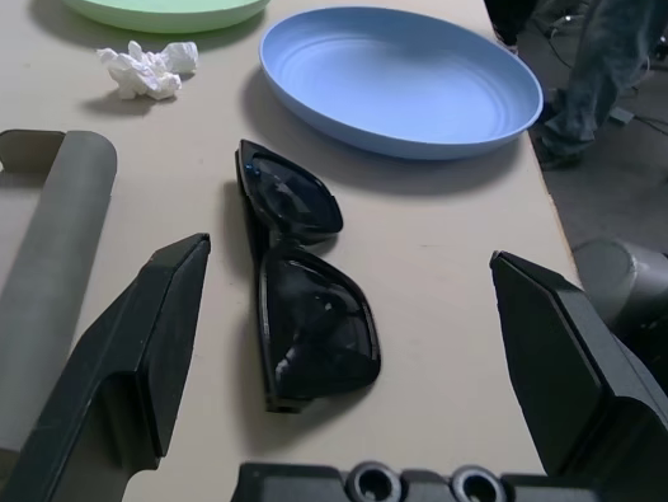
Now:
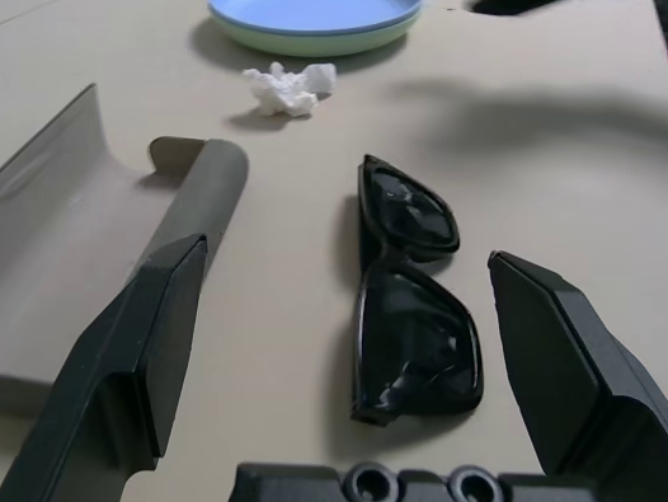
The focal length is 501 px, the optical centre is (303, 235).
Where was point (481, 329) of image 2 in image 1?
[374, 307]
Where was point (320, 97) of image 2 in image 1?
[183, 77]
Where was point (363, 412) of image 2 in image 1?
[279, 403]
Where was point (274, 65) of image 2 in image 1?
[131, 45]
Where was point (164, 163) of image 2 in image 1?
[15, 160]
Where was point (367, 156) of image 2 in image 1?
[243, 141]
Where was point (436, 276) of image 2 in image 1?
[325, 258]
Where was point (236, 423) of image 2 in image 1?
hidden
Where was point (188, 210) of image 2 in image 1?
[58, 213]
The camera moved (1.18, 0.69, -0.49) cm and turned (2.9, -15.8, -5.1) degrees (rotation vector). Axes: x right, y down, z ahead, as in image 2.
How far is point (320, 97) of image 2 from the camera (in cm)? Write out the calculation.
Match in image 1: (183, 77)
Lens distortion: small
With the camera's turn undone = (183, 77) rotated by (-2.9, 15.8, 5.1) degrees = (337, 104)
Disparity in x = 337 − 320 = 17 px
Pixels from centre = 337 − 303 = 34 px
Depth = (focal length × move right − pixels from centre × move ahead) / disparity = (501 × 1.18 − 34 × (-0.49)) / 17 = (591.18 − (-16.66)) / 17 = 607.84 / 17 = 35.8 cm
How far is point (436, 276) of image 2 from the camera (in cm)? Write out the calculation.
Match in image 1: (325, 258)
Lens distortion: small
With the camera's turn undone = (325, 258) rotated by (-2.9, 15.8, 5.1) degrees = (466, 294)
Disparity in x = 466 − 436 = 30 px
Pixels from centre = 466 − 303 = 163 px
Depth = (focal length × move right − pixels from centre × move ahead) / disparity = (501 × 1.18 − 163 × (-0.49)) / 30 = (591.18 − (-79.87)) / 30 = 671.05 / 30 = 22.4 cm
